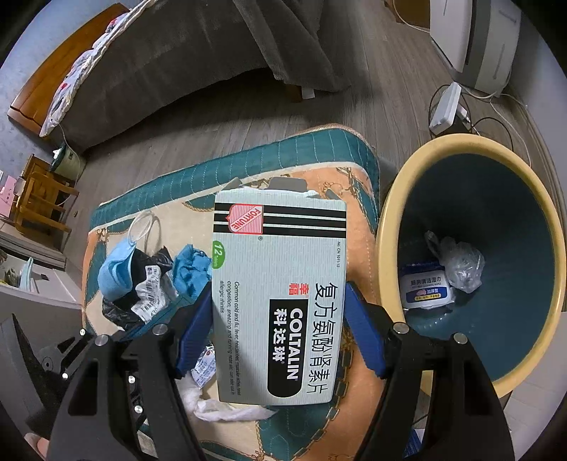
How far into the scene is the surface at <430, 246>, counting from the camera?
Its depth is about 31.5 cm.

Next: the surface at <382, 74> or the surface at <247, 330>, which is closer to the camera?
The surface at <247, 330>, I think.

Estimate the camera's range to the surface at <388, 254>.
About 14.1 cm from the camera.

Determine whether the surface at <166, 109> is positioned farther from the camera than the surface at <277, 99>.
yes

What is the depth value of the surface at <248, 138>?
I'd say 57.7 cm.

